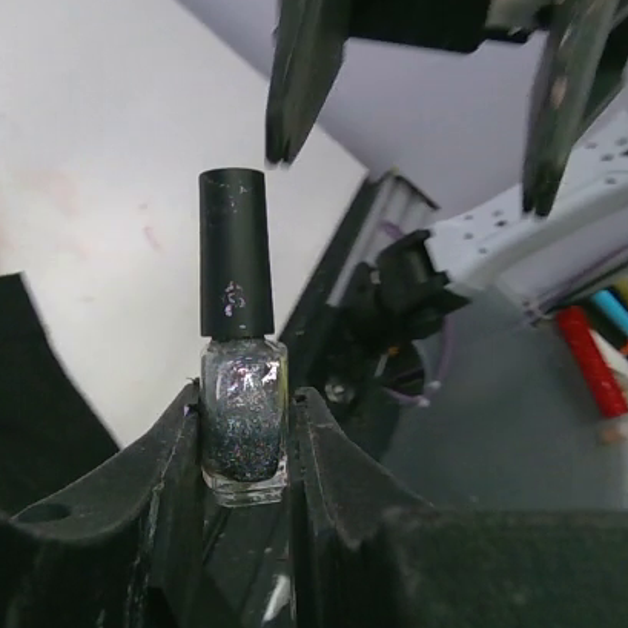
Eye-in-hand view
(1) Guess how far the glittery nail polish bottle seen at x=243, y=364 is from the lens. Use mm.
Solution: I'd say 120 mm.
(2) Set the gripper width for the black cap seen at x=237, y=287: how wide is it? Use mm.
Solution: Around 14 mm, I'd say.
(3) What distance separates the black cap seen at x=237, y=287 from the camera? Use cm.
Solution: Roughly 12 cm from the viewpoint.
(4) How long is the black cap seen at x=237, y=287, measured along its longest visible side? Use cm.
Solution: It's 4 cm long.
